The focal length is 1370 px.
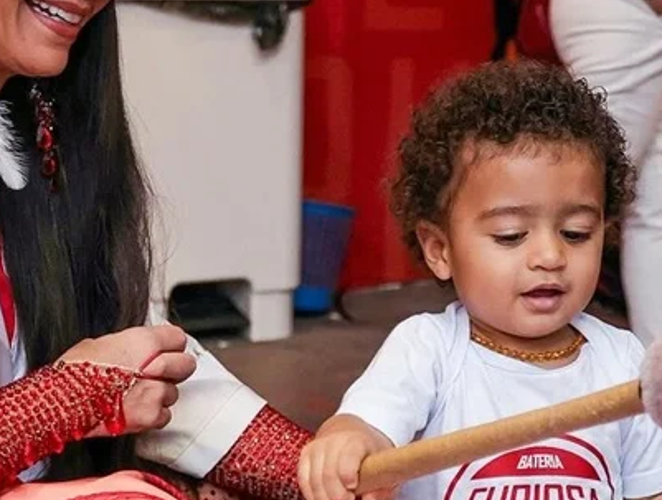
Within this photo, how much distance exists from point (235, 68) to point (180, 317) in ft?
2.01

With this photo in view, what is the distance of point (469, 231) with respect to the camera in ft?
3.87

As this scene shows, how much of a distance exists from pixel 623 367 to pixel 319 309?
7.11ft

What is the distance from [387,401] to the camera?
116 cm

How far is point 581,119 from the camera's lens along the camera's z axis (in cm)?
120

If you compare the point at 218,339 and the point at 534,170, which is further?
the point at 218,339

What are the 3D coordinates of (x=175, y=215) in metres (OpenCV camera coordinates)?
(-0.33, -0.07, 2.92)

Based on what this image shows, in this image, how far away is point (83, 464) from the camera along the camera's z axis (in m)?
1.33

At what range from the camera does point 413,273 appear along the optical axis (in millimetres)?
3670

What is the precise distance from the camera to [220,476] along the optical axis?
4.40 feet

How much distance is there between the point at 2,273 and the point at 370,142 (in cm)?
229

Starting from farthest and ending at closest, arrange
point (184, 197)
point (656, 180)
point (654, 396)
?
point (184, 197) > point (656, 180) > point (654, 396)

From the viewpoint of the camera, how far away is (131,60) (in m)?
2.88

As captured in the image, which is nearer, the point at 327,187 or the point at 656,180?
the point at 656,180

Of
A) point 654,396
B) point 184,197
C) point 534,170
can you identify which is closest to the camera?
point 654,396

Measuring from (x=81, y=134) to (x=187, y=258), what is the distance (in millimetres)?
1674

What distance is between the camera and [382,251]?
3595mm

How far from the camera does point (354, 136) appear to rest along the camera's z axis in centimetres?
349

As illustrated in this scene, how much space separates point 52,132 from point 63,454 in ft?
1.01

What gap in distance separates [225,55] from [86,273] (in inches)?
64.9

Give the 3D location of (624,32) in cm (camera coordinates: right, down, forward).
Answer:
(50, -37, 231)

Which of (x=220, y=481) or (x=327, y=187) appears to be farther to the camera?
(x=327, y=187)

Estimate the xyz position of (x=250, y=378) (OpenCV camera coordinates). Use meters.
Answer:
(-0.17, 0.27, 2.87)
